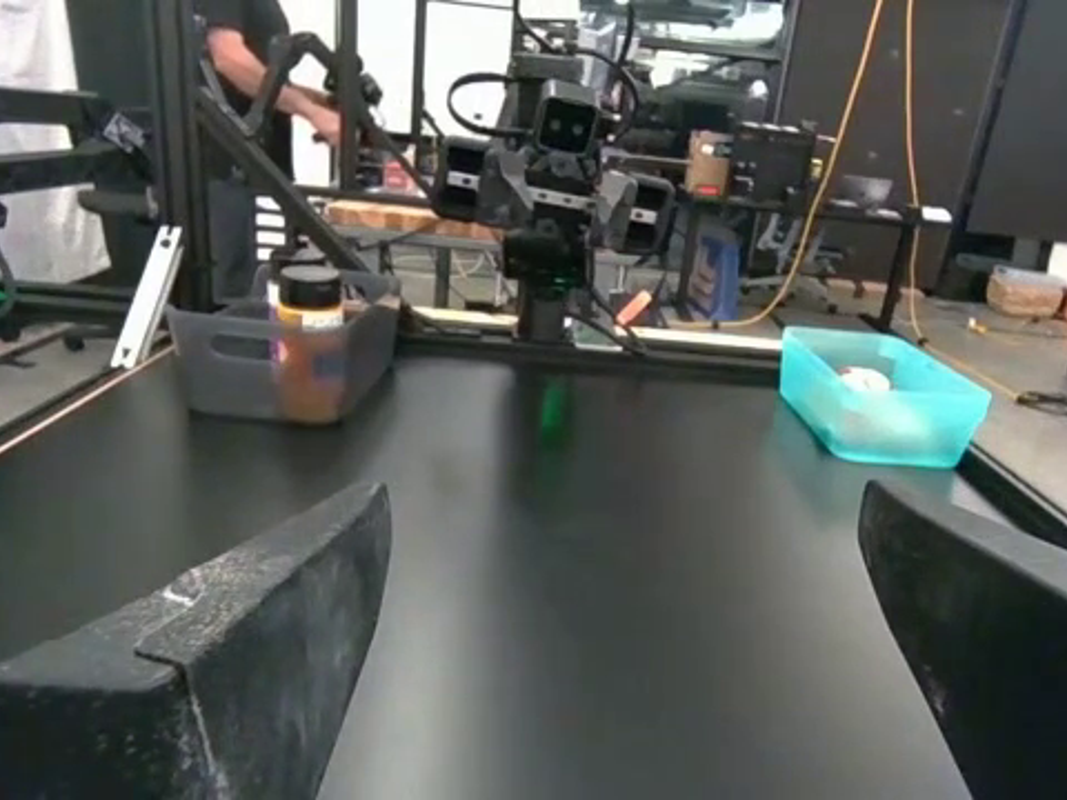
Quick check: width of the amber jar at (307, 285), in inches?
My estimate is 1.8 in.

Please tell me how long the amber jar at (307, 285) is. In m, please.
Around 0.118 m long.

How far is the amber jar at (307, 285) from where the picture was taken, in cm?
Estimated at 51.9 cm.

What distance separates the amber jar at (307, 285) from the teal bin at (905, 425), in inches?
About 18.6 in apart.

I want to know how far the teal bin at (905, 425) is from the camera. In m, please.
Roughly 0.580 m from the viewpoint.

